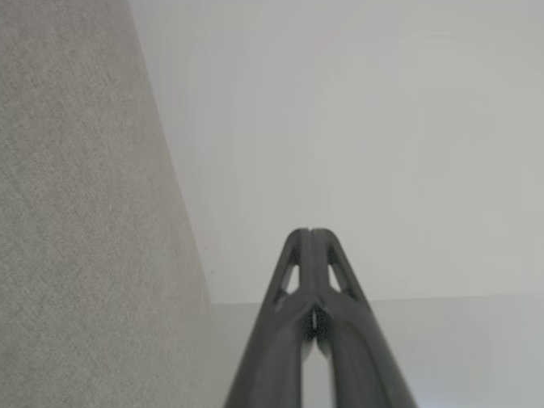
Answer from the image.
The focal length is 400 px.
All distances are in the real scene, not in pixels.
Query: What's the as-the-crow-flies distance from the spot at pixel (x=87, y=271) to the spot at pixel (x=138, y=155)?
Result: Around 11.8 centimetres
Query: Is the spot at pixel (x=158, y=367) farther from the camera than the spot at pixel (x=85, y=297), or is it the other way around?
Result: The spot at pixel (x=158, y=367)
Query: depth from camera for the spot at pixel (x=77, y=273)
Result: Around 25.2 centimetres
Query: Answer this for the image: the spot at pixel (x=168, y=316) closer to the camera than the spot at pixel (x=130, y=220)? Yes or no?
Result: No
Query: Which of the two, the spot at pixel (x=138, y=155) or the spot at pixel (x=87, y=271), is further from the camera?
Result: The spot at pixel (x=138, y=155)
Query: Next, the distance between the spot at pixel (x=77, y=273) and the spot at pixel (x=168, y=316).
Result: Around 16.6 centimetres
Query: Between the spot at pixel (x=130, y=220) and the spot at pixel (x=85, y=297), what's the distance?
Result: Around 7.9 centimetres
